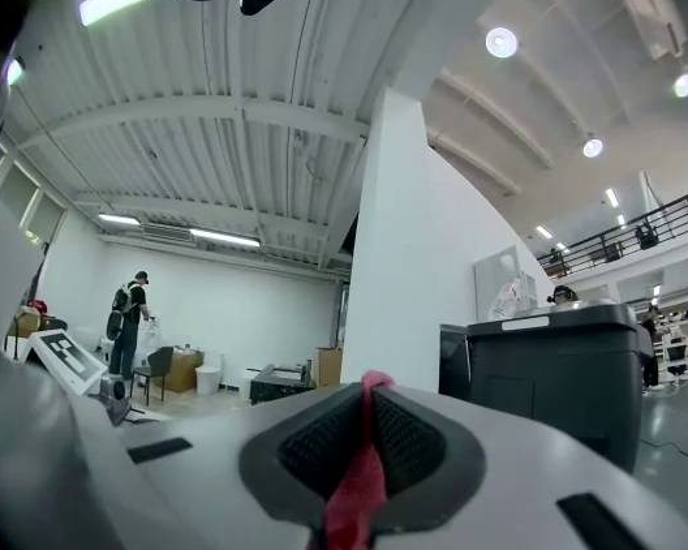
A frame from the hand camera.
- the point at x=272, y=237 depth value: 3.49 m
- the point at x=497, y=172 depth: 4.08 m
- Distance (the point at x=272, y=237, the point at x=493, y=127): 5.28 m
